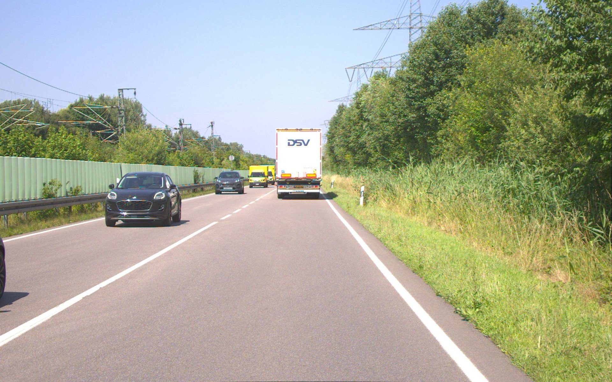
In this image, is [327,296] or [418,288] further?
[418,288]

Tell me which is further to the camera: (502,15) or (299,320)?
(502,15)

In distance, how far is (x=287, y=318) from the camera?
11560 mm

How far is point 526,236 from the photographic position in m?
22.1

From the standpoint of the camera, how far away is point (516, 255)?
65.3 ft

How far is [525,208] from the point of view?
25790 mm

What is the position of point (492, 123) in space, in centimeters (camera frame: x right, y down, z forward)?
(644, -216, 3726)

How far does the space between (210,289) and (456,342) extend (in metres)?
5.04

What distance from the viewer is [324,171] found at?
59.9 metres

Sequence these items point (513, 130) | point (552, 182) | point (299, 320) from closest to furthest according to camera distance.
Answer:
point (299, 320) → point (552, 182) → point (513, 130)

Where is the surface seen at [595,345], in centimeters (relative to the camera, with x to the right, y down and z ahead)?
(235, 128, 882)

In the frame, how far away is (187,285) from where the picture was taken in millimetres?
14739

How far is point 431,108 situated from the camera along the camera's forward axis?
50.2m

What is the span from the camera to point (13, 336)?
1004 centimetres

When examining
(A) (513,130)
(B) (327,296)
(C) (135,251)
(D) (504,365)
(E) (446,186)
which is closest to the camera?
(D) (504,365)

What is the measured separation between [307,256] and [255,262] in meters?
1.61

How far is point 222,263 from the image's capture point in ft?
60.3

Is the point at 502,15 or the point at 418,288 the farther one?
the point at 502,15

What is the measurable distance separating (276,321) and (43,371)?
3326 mm

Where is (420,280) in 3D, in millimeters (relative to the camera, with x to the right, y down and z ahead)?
(1679, 1332, 15721)

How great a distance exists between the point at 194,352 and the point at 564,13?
1493 centimetres

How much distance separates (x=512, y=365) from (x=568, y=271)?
7.22m

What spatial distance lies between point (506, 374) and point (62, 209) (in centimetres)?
2772
